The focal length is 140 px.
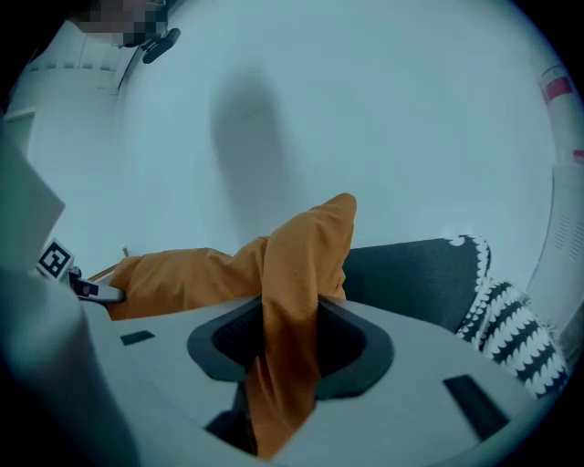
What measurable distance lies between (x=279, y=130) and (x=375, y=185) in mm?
243

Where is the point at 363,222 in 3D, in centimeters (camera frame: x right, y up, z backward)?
(15.4, 2.0, -28.3)

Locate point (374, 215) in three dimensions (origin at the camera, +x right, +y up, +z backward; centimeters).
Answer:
(17.4, 3.3, -27.1)

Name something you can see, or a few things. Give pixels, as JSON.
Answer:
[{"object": "fabric", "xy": [284, 356]}]

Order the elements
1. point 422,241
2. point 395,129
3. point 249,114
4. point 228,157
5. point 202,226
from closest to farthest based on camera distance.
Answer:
point 395,129
point 422,241
point 249,114
point 228,157
point 202,226

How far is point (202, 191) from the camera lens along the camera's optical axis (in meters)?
0.41

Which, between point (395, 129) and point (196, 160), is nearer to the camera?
point (395, 129)

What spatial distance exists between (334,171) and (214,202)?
1.185 ft

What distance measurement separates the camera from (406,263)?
0.772 ft

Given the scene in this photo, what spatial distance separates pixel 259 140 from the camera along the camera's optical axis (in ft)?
0.97

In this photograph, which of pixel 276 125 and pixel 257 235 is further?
pixel 257 235

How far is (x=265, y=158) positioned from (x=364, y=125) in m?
0.23

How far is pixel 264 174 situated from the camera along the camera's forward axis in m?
0.32

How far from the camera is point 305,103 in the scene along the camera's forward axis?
238mm

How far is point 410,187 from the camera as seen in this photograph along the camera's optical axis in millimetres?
227

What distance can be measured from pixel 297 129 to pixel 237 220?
28.7 cm

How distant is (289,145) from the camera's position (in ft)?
0.92

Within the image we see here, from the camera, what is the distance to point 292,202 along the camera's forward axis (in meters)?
0.32
